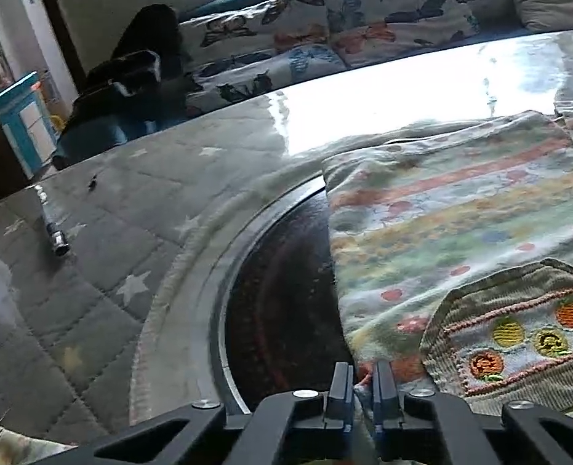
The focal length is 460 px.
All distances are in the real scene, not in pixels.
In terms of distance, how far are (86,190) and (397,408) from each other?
425 millimetres

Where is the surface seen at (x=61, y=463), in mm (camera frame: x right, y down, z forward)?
(-41, 39, 67)

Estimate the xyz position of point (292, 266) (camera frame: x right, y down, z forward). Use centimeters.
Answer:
(0.3, 1.8, 24.8)

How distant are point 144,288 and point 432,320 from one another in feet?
0.569

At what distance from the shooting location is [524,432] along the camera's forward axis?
7.2cm

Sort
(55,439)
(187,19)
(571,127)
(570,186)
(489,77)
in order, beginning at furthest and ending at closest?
1. (187,19)
2. (489,77)
3. (571,127)
4. (570,186)
5. (55,439)

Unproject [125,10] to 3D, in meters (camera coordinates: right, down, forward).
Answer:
(-0.757, -0.992, 1.805)

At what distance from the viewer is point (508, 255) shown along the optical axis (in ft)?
0.648

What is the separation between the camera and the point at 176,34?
5.556 ft

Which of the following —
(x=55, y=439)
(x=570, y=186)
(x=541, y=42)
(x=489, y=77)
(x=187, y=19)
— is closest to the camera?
(x=55, y=439)

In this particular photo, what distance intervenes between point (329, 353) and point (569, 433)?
0.421ft

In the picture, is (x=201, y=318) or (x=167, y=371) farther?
(x=201, y=318)

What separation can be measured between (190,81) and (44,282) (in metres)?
1.518

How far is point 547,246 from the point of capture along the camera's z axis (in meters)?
0.193

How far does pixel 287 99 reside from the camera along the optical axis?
0.471 m

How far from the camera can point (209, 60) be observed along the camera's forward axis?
5.644 feet

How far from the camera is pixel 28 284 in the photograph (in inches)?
13.00

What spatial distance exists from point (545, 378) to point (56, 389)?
240mm

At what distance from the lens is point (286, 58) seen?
1618 millimetres

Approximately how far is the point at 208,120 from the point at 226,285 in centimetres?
29.1

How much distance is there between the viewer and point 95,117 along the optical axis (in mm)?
1317

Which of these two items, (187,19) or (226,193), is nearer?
(226,193)
